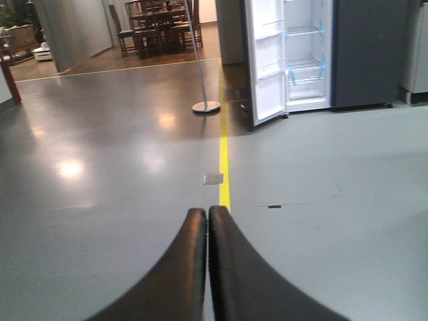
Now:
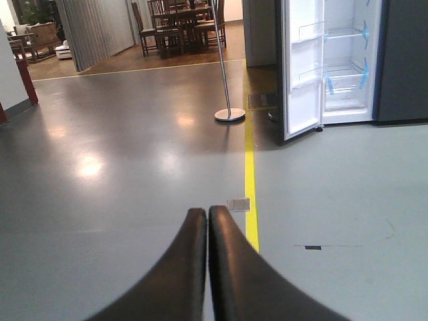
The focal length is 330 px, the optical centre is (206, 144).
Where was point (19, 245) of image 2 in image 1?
[19, 220]
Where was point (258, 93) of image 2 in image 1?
[232, 88]
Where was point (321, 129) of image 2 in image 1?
[286, 116]
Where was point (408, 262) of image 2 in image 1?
[349, 212]
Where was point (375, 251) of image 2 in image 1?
[323, 206]
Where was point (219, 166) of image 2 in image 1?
[196, 149]
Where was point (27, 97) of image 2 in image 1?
[10, 96]
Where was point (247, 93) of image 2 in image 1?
[222, 88]
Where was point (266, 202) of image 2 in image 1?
[237, 176]
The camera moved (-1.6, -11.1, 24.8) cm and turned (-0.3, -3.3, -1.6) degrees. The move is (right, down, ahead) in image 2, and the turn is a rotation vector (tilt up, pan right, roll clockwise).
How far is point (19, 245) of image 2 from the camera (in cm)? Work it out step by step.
Match in image 1: (19, 220)
Lens distortion: small
Without the rotation = (19, 220) rotated by (0.3, 3.3, 1.6) degrees = (42, 211)
Disparity in y = 211 - 245 = -34 px
Pixels from centre = 211 - 144 = 67 px
Depth = (focal length * move down - pixels from centre * move ahead) / disparity = (330 * (-11.1) - 67 * 24.8) / (-34) = (-3663 - 1661.6) / (-34) = -5324.6 / (-34) = 156.6 cm
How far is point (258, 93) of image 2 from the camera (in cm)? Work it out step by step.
Match in image 1: (232, 88)
Lens distortion: small
Without the rotation = (232, 88) rotated by (0.3, 3.3, 1.6) degrees = (253, 87)
Disparity in y = 87 - 93 = -6 px, too small to triangulate
Depth ≈ 338.1 cm
